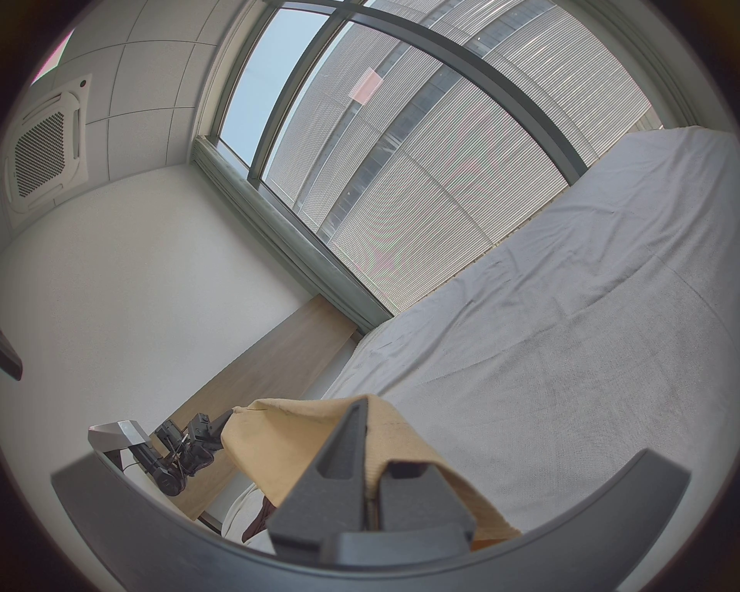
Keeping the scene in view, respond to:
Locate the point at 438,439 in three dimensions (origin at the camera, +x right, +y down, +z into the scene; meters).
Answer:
(0.123, 0.256, 0.300)

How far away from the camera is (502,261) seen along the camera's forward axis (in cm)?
65.1

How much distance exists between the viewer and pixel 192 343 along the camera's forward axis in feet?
2.770

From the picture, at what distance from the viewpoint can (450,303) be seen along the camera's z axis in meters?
0.753

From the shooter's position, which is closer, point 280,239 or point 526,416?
point 526,416

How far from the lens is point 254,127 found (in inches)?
48.91

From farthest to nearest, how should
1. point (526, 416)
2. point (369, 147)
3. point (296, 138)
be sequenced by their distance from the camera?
point (296, 138) → point (369, 147) → point (526, 416)

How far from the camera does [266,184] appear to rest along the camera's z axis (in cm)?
146.2

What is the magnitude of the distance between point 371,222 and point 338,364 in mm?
979

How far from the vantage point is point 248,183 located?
4.232ft

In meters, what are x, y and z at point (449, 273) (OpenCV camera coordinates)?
(0.484, -0.141, 1.156)

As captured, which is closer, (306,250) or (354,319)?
(306,250)

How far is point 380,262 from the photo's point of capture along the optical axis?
133.5cm

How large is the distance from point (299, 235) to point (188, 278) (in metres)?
0.808

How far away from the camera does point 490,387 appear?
30.7cm

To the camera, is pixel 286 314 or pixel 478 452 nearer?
pixel 478 452

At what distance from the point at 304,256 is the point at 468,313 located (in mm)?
1107

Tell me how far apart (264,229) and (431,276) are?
125.7cm

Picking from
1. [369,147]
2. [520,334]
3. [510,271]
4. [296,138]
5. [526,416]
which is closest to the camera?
[526,416]

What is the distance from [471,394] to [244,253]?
5.314 feet

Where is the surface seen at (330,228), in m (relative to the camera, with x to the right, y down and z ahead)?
(-0.283, -0.494, 1.387)

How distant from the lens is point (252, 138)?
1.303m

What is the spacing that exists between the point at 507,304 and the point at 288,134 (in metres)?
1.717
